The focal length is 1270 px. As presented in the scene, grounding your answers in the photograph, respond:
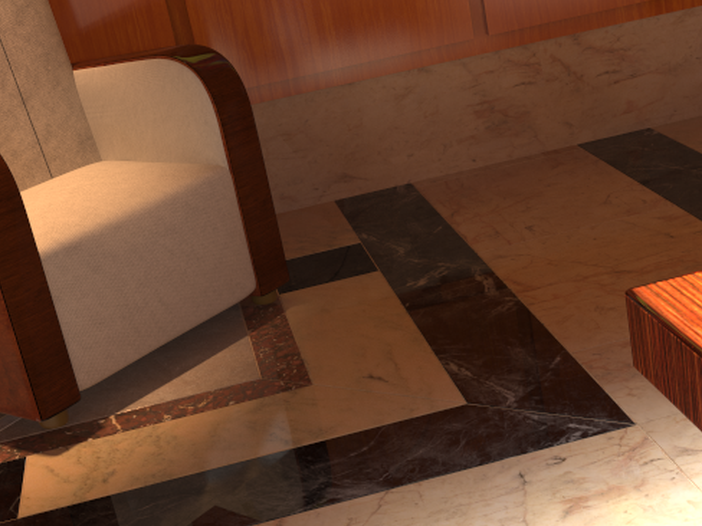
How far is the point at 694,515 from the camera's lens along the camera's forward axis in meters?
1.79

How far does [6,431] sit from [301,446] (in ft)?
2.19

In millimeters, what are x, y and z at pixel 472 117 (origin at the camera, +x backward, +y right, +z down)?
(-3638, 347, -415)

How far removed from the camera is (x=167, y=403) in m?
2.51

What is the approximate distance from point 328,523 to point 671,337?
96cm

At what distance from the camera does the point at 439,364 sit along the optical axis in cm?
244

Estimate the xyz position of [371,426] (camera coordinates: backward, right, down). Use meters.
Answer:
(-2.25, 0.04, 0.29)

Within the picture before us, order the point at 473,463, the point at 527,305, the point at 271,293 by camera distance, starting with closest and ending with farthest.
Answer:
the point at 473,463
the point at 527,305
the point at 271,293

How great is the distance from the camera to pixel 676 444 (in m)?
1.98

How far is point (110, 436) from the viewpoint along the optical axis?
2416 millimetres

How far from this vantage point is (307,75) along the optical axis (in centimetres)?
350

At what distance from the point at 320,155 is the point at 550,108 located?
680mm

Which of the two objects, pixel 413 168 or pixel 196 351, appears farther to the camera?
pixel 413 168

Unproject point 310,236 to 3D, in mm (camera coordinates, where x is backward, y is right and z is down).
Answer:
(-3363, -107, -69)

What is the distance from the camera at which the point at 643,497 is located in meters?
1.85

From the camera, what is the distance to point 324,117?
3564 millimetres

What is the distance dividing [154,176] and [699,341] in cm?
180

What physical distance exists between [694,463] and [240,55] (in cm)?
193

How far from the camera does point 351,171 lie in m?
3.62

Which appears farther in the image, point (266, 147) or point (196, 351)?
point (266, 147)

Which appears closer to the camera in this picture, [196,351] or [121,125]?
[196,351]

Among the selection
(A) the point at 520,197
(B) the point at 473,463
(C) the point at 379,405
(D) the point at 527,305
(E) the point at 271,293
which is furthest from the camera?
(A) the point at 520,197

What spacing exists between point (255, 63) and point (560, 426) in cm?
168
